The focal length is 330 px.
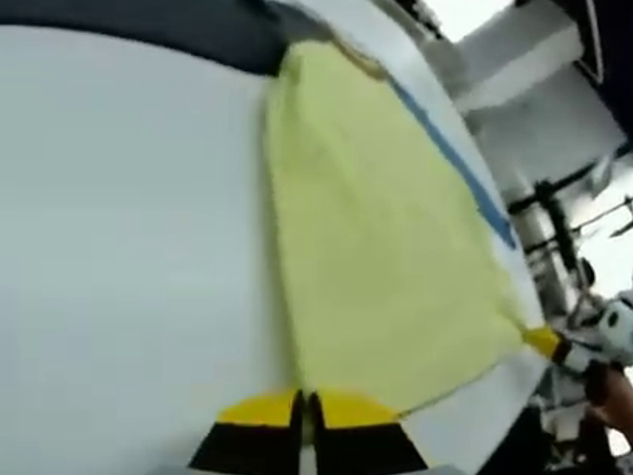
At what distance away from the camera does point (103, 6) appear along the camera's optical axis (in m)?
0.139

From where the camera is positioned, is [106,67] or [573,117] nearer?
[106,67]

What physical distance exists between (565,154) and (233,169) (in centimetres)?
493.0

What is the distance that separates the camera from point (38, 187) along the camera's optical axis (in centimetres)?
8.8

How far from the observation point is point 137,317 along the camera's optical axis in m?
0.099

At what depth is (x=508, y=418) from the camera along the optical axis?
0.278 metres

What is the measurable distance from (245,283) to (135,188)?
2.43 inches

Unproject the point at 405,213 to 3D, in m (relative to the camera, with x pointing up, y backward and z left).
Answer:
(0.021, -0.271, -0.075)

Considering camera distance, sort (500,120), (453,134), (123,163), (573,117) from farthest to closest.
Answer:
(500,120) > (573,117) > (453,134) > (123,163)

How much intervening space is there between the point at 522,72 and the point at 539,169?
4.440 ft

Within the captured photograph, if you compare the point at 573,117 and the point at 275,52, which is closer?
the point at 275,52

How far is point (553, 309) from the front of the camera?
71.74 inches

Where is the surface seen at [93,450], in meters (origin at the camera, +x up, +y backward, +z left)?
(-0.065, -0.068, 0.068)

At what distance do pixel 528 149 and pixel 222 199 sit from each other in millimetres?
4960

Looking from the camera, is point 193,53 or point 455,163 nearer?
point 193,53

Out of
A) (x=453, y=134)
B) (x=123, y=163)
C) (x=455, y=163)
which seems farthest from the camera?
(x=453, y=134)

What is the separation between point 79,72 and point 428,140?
41.5 cm

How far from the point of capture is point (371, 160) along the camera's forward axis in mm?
269

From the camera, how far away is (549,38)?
2.755 m

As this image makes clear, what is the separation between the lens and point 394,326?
195 mm

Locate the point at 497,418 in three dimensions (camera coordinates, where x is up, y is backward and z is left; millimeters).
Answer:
(-178, -259, -184)

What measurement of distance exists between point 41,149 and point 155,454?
0.396 ft

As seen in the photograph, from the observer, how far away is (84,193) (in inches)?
4.01
